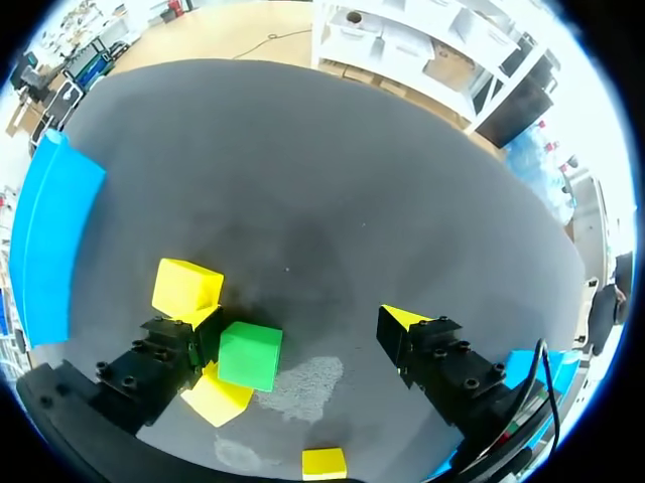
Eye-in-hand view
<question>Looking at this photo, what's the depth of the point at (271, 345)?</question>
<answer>The camera is 90 mm from the point at (271, 345).</answer>
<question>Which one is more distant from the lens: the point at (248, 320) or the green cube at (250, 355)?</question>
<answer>The point at (248, 320) is further away.</answer>
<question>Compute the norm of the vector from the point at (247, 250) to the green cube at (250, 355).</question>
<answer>I'd say 62 mm.</answer>
